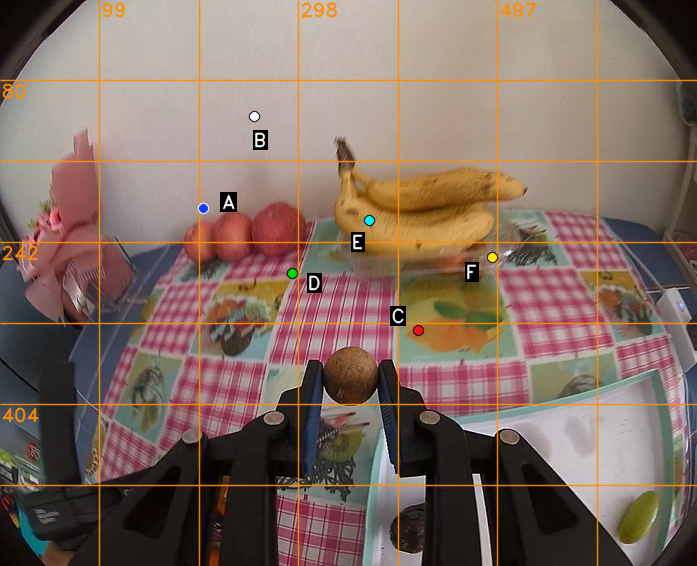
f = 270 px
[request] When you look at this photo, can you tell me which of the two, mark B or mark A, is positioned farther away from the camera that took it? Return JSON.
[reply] {"value": "mark A"}
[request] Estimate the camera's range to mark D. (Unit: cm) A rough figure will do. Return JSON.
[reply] {"value_cm": 34}
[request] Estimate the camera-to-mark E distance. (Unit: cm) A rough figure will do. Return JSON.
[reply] {"value_cm": 24}
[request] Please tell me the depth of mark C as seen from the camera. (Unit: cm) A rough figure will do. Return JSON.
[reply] {"value_cm": 24}
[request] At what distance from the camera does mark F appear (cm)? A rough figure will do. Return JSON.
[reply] {"value_cm": 22}
